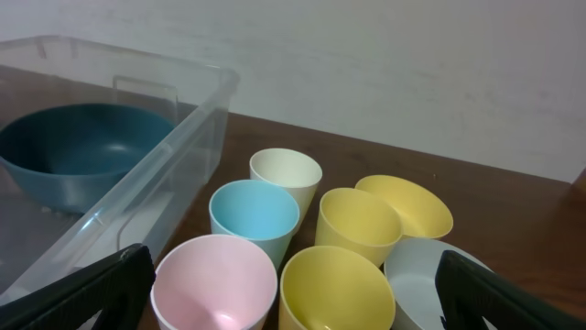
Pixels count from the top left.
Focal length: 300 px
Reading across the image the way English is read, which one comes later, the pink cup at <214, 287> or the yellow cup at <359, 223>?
the yellow cup
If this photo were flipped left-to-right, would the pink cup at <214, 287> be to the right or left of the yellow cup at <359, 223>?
right
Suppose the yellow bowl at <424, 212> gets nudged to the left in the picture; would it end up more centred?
yes
